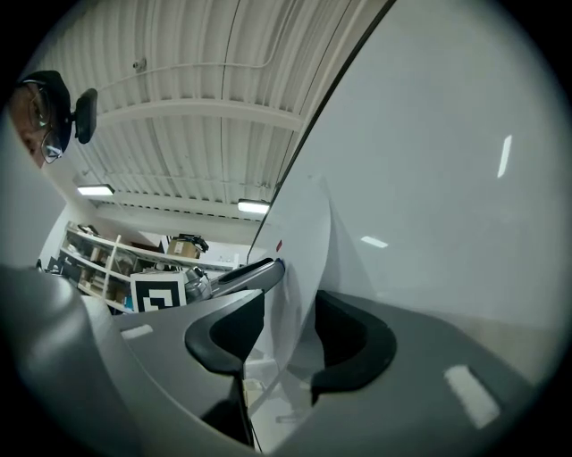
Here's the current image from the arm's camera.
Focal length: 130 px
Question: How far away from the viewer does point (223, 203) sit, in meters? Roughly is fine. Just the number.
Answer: 2.1

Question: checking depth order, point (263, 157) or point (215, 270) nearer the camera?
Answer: point (263, 157)

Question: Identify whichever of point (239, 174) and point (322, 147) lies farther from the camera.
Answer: point (239, 174)

